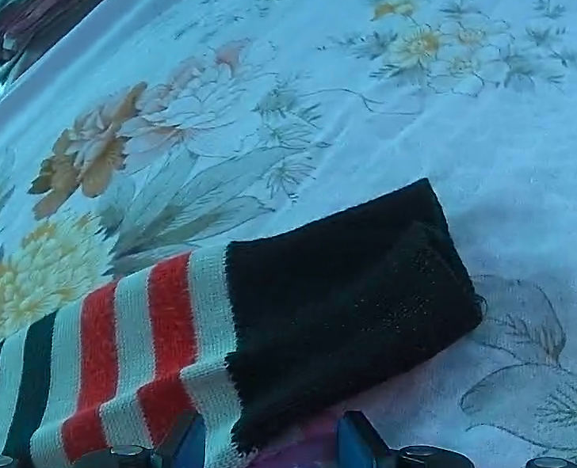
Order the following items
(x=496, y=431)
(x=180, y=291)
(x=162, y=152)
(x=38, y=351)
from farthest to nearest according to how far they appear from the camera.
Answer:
(x=162, y=152), (x=38, y=351), (x=180, y=291), (x=496, y=431)

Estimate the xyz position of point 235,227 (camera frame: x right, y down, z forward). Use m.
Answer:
(-0.023, -0.003, 0.254)

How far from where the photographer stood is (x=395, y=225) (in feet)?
0.63

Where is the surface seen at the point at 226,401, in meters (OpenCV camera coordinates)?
(-0.020, 0.054, 0.186)

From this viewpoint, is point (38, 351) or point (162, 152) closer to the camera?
point (38, 351)

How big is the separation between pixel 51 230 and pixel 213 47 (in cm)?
16.3

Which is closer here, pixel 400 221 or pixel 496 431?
pixel 496 431

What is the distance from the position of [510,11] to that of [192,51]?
0.722 ft

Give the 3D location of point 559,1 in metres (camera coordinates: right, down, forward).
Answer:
(0.137, -0.120, 0.263)

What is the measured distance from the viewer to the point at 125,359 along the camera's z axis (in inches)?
8.68

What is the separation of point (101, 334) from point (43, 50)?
853mm

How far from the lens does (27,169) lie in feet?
1.34

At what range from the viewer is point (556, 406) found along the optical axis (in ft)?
0.47

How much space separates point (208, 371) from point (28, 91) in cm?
42.7

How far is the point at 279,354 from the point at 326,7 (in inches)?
9.95

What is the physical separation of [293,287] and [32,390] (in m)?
0.13

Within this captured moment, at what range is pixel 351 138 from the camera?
260 millimetres

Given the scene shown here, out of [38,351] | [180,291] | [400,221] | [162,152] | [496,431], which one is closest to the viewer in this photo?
[496,431]

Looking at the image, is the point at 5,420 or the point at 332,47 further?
the point at 332,47

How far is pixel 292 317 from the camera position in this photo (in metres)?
0.19

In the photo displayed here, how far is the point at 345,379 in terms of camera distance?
0.17 meters

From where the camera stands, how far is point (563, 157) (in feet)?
0.66

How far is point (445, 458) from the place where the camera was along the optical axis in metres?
0.09
